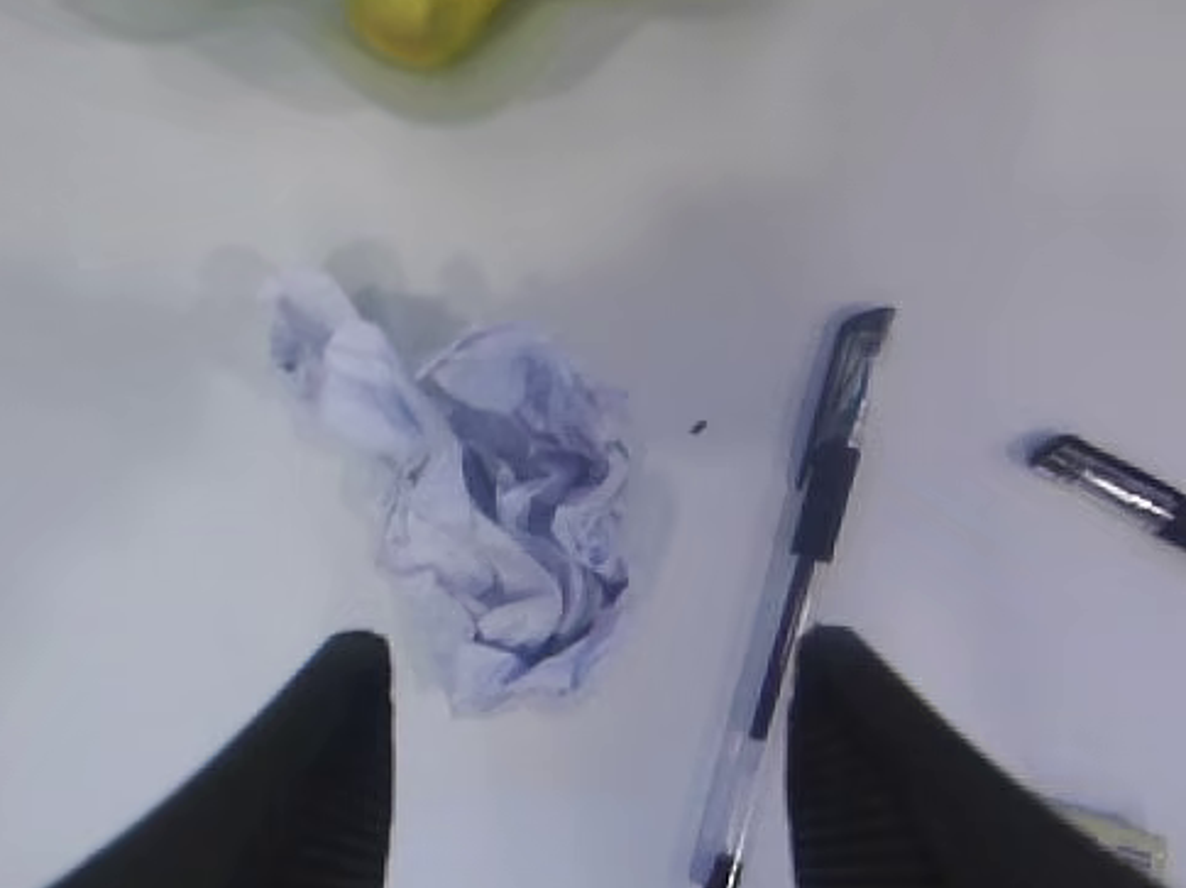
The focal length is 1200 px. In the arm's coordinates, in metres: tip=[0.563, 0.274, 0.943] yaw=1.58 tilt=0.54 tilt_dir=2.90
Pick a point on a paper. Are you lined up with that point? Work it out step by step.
Paper: at (500, 514)
Where the gripper would land: (487, 643)
Error right in the image ~ 0.000 m
Error up in the image ~ 0.026 m
Image right, in the arm's axes = (cos(yaw), sin(yaw)) = (cos(1.58), sin(1.58)) = (-0.009, 1.000)
Image up, in the arm's axes = (-sin(yaw), cos(yaw)) = (-1.000, -0.009)
Move = error right * image right + error up * image up = 0.000 * (-0.009, 1.000) + 0.026 * (-1.000, -0.009) = (-0.026, 0.000) m
Goal = tip + move = (0.563, 0.274) + (-0.026, 0.000) = (0.537, 0.274) m
Length of the move = sqrt((-0.026)**2 + 0.000**2) = 0.026 m
Lined up (within 0.02 m)? 0.026 >= 0.02, so no
